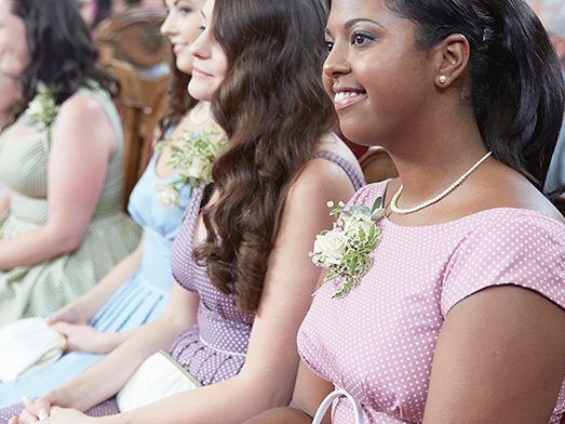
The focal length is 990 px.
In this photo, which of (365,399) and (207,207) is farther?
(207,207)

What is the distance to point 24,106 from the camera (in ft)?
9.36

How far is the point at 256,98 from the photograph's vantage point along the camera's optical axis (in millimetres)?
1776

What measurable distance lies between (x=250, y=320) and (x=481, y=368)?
74 cm

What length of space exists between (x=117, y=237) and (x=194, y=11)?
0.79m

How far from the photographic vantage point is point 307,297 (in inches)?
64.7

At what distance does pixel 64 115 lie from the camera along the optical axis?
8.63 feet

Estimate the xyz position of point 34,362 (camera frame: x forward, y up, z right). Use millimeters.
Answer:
(2177, -329, -544)

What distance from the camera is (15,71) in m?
2.83

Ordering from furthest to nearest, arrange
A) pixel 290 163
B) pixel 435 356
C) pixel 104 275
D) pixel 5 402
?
pixel 104 275, pixel 5 402, pixel 290 163, pixel 435 356

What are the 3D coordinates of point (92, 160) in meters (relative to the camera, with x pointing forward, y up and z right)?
(2.62, 0.14, -0.50)

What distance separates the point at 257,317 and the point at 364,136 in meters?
0.49

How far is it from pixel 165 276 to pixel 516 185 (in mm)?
1163

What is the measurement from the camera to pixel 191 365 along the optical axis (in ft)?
6.16

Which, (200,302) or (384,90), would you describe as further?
(200,302)

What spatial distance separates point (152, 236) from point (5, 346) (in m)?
0.41

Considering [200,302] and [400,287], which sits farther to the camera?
[200,302]

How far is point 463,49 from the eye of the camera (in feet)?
4.14

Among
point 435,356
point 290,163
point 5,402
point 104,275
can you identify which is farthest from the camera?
point 104,275

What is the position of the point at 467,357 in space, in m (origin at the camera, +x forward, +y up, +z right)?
(1.14, -0.17, 0.21)

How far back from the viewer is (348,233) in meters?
1.38

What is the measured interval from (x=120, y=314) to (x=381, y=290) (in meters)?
1.14

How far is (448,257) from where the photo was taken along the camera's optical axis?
4.07ft
